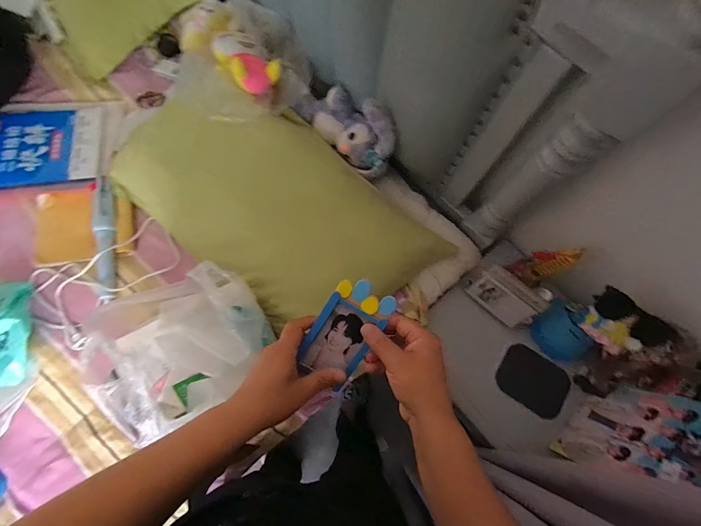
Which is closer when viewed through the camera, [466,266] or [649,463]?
[649,463]

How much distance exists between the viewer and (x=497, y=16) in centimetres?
46.7

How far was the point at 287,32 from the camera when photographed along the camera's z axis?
743 mm

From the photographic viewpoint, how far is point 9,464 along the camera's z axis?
2.016 ft

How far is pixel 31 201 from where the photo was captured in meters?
0.702

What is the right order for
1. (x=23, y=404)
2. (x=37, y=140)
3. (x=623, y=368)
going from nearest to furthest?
(x=23, y=404) < (x=623, y=368) < (x=37, y=140)

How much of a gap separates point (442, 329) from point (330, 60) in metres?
0.648

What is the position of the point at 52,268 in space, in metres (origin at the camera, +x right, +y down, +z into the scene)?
(-0.624, 0.011, 0.691)

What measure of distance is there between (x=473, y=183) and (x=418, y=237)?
0.541 feet

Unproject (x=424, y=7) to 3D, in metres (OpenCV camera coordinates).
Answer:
(0.117, -0.404, 0.520)

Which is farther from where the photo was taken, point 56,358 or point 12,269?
point 12,269

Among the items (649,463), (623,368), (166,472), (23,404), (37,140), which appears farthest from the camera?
(37,140)

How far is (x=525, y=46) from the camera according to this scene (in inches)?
17.95

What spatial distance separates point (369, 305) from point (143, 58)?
94.9 centimetres

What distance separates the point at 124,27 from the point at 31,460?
99.8cm

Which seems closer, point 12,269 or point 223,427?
point 223,427

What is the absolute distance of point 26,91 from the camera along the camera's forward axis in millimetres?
824

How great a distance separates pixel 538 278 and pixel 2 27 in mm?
1332

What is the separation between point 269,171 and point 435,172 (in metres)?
0.374

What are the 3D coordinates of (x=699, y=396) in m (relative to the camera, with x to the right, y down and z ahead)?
(0.640, 0.245, 0.604)

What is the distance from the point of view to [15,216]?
686 mm

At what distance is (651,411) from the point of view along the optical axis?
600 millimetres

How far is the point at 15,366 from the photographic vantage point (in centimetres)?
60.2
